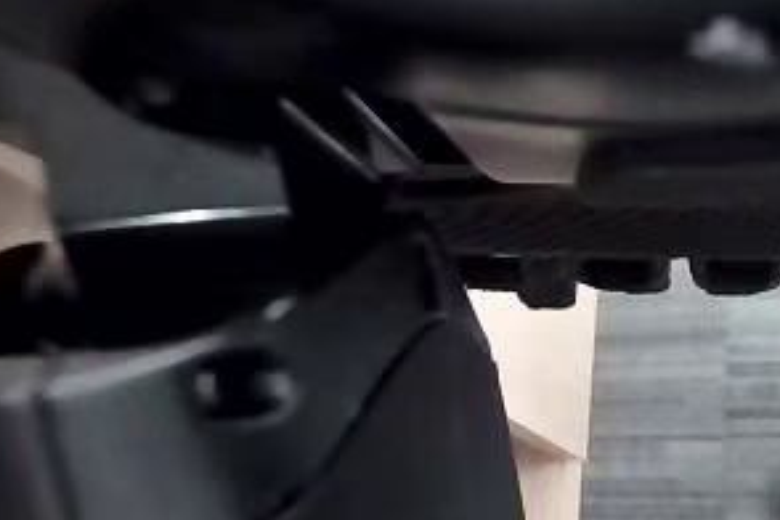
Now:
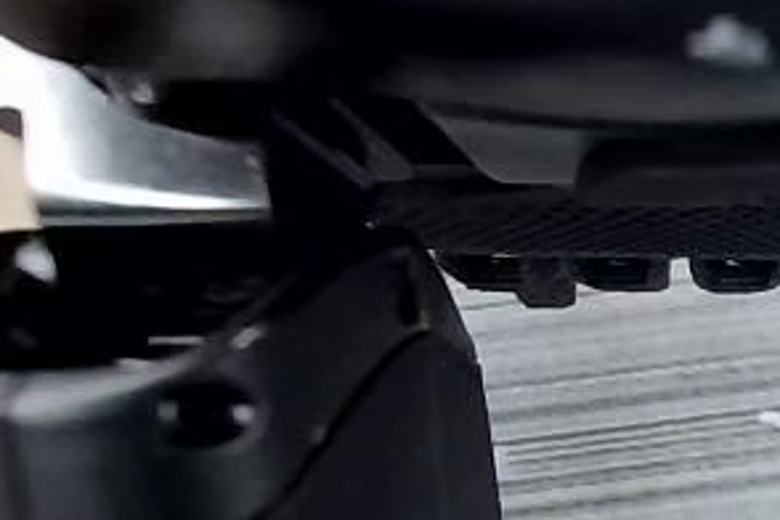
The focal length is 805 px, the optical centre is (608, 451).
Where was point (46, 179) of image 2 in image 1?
moved
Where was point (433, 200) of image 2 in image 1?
on the gripper
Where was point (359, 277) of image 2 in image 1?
on the gripper
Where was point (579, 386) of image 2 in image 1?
out of view
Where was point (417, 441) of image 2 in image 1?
on the gripper
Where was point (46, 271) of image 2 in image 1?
on the gripper
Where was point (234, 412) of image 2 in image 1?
on the gripper
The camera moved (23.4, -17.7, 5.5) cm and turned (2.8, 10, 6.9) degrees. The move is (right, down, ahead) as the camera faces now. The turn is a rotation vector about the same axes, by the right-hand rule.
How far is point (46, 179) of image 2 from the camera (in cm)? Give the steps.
In image 1: it moved, so can't triangulate
Depth: about 5.5 cm
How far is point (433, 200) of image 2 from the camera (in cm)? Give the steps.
In image 1: it moves with the camera, so can't triangulate
Depth: about 7.1 cm
